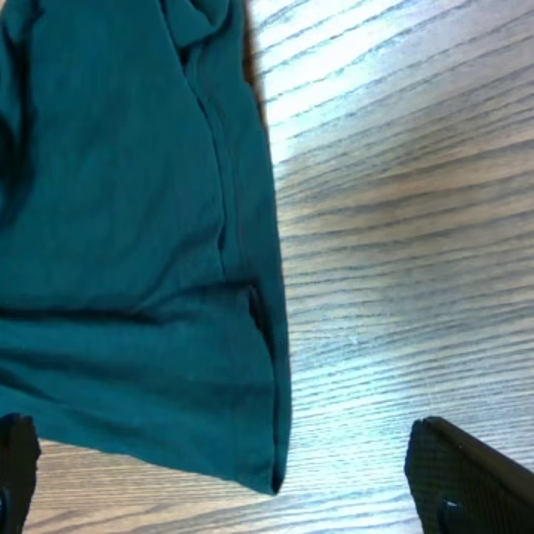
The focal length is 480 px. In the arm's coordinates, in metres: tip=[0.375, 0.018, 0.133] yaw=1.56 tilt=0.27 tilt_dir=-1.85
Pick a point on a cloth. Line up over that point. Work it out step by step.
Cloth: pixel (42, 276)
Spot straight below the gripper: (302, 237)
Error right in the picture ≈ -0.142 m
Error up in the picture ≈ -0.035 m
Picture right, in the arm's axes = (cos(yaw), sin(yaw)) = (cos(1.56), sin(1.56)) = (0.011, 1.000)
Picture up, in the arm's axes = (-sin(yaw), cos(yaw)) = (-1.000, 0.011)
Move = error right × picture right + error up × picture up = -0.142 × (0.011, 1.000) + (-0.035) × (-1.000, 0.011) = (0.033, -0.142) m
New position = tip + move = (0.375, 0.018) + (0.033, -0.142) = (0.408, -0.124) m
Length of the move = √(0.033² + (-0.142)²) = 0.146 m
Lined up to begin with (within 0.02 m)? 0.146 ≥ 0.02, so no
